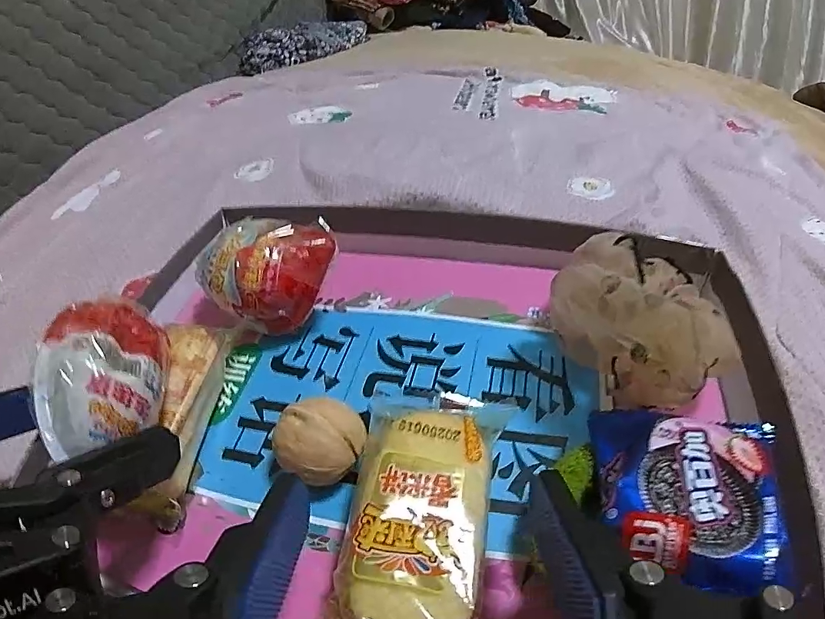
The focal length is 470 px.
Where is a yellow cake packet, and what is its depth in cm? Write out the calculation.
Pixel: (412, 537)
Endpoints: (350, 514), (485, 537)
Span in pixels = sqrt((485 - 350)**2 + (537 - 514)**2) = 137 px
True span ~ 4.1 cm
Depth = focal length * true span / span in pixels = 470 * 4.1 / 137 = 14.1 cm
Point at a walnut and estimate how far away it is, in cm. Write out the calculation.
Pixel: (322, 440)
Endpoints: (273, 428), (361, 454)
Span in pixels = sqrt((361 - 273)**2 + (454 - 428)**2) = 92 px
True span ~ 3.2 cm
Depth = focal length * true span / span in pixels = 470 * 3.2 / 92 = 16.3 cm
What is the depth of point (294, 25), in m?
1.075
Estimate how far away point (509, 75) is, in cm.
59.4
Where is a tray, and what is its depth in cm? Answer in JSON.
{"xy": [395, 276], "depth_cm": 25.8}
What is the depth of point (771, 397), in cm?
16.1
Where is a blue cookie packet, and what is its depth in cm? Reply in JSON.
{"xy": [695, 499], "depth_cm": 11.2}
